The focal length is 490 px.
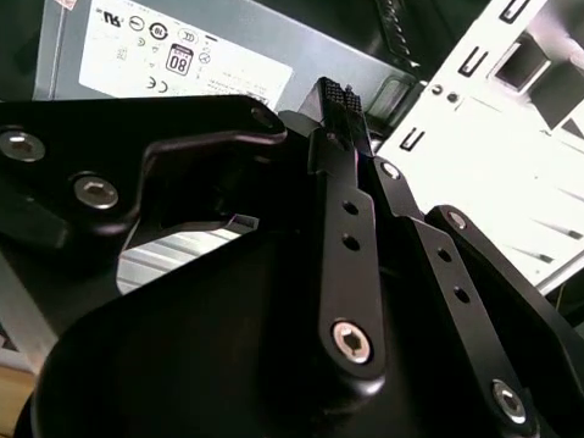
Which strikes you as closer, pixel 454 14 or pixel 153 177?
pixel 153 177

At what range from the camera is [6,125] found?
0.253ft

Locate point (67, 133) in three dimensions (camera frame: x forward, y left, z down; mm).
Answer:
(82, 38, -15)

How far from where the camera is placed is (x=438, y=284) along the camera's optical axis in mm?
92

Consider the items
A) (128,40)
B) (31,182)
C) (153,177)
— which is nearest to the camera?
(31,182)

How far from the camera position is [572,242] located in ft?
1.591

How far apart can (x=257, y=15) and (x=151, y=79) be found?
0.168ft

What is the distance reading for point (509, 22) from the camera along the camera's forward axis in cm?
15.7

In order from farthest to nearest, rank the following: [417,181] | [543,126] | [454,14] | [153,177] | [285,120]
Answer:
[417,181], [543,126], [454,14], [285,120], [153,177]

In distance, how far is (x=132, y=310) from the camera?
0.068m

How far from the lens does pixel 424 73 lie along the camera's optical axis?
0.632 ft

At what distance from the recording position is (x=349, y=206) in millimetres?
102

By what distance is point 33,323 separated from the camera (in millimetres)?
71

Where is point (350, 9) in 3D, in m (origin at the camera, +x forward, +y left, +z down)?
(0.213, -0.026, -0.094)

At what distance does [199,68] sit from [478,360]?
0.502ft

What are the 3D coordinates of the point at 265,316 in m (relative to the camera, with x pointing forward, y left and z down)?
(0.077, 0.004, 0.015)

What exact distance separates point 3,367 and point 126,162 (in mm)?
1033

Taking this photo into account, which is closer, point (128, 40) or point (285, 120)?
point (285, 120)

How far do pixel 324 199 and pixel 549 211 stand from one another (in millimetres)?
431

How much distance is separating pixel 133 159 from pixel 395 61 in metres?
0.138

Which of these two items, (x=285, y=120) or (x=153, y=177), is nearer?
(x=153, y=177)

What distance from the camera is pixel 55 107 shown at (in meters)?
0.086
